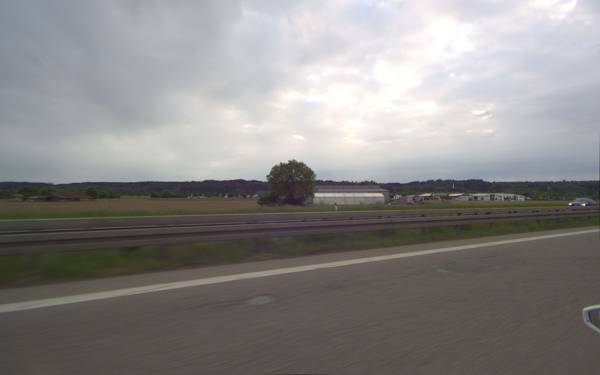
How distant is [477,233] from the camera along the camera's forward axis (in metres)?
10.8

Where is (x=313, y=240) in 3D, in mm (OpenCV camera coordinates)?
(312, 1354, 8545)

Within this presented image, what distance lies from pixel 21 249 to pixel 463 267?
7838 millimetres

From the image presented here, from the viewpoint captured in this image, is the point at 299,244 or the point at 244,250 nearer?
the point at 244,250

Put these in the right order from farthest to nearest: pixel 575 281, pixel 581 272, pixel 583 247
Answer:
pixel 583 247 > pixel 581 272 > pixel 575 281

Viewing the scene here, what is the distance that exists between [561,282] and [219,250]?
6.52m

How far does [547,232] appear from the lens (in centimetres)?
1187

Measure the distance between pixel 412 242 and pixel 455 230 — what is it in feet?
11.5

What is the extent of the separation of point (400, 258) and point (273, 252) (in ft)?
9.31

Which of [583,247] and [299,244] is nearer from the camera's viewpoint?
[299,244]

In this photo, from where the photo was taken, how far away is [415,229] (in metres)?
11.2

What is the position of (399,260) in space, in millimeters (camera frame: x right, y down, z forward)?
(2135, 1501, 6759)

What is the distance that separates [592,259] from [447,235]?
11.9 ft

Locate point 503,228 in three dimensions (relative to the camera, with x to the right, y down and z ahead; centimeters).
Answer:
(791, 146, 1210)

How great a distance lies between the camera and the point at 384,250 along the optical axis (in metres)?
7.78

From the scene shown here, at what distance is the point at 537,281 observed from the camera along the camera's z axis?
5255mm

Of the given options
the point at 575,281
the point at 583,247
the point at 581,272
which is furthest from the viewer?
the point at 583,247

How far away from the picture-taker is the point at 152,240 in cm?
576

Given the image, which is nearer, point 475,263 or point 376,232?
point 475,263

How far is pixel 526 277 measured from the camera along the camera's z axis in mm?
5522

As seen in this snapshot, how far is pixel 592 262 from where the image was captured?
6.78 m

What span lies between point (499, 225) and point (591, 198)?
134 ft

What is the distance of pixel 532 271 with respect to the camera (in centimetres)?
593
